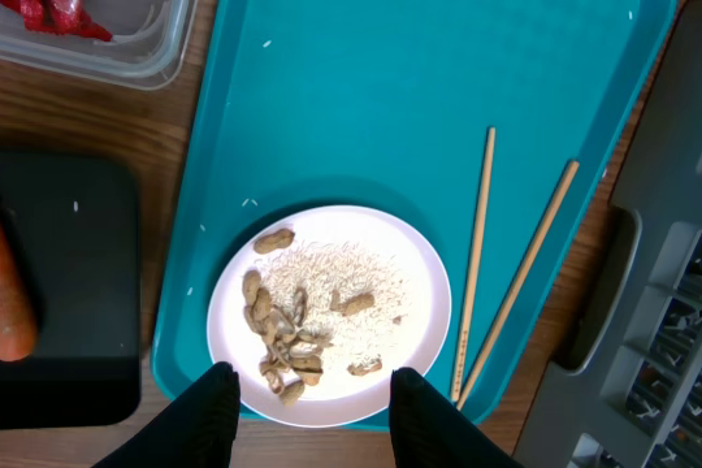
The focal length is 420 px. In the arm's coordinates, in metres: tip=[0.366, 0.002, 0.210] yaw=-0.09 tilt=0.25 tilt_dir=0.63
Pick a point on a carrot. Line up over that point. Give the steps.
Carrot: at (7, 313)
Spot straight below the gripper: (256, 197)
Error right in the image: about -0.160 m
Error up in the image: about -0.065 m
Image right, in the arm's axes = (cos(yaw), sin(yaw)) = (cos(-0.09), sin(-0.09)) = (0.996, -0.090)
Image up, in the arm's axes = (-sin(yaw), cos(yaw)) = (0.090, 0.996)
Move = error right * image right + error up * image up = -0.160 * (0.996, -0.090) + (-0.065) * (0.090, 0.996) = (-0.165, -0.050) m
Target = tip + move = (0.366, 0.002) + (-0.165, -0.050) = (0.201, -0.048) m
Length of the move = sqrt((-0.165)^2 + (-0.050)^2) = 0.172 m
Lined up before the move (within 0.02 m)? 0.172 >= 0.02, so no
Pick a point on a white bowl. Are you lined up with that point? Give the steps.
White bowl: at (330, 225)
Spot straight below the gripper: (256, 197)
Error right in the image: about 0.053 m
Error up in the image: about -0.022 m
Image right, in the arm's axes = (cos(yaw), sin(yaw)) = (cos(-0.09), sin(-0.09)) = (0.996, -0.090)
Image up, in the arm's axes = (-sin(yaw), cos(yaw)) = (0.090, 0.996)
Move = error right * image right + error up * image up = 0.053 * (0.996, -0.090) + (-0.022) * (0.090, 0.996) = (0.051, -0.027) m
Target = tip + move = (0.366, 0.002) + (0.051, -0.027) = (0.417, -0.025) m
Length of the move = sqrt(0.051^2 + (-0.027)^2) = 0.058 m
Lined up (within 0.02 m)? 0.058 >= 0.02, so no
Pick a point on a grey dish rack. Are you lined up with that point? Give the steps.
Grey dish rack: at (631, 410)
Spot straight below the gripper: (256, 197)
Error right in the image: about 0.283 m
Error up in the image: about -0.164 m
Image right, in the arm's axes = (cos(yaw), sin(yaw)) = (cos(-0.09), sin(-0.09)) = (0.996, -0.090)
Image up, in the arm's axes = (-sin(yaw), cos(yaw)) = (0.090, 0.996)
Move = error right * image right + error up * image up = 0.283 * (0.996, -0.090) + (-0.164) * (0.090, 0.996) = (0.267, -0.189) m
Target = tip + move = (0.366, 0.002) + (0.267, -0.189) = (0.633, -0.187) m
Length of the move = sqrt(0.267^2 + (-0.189)^2) = 0.327 m
Lined up (within 0.02 m)? 0.327 >= 0.02, so no
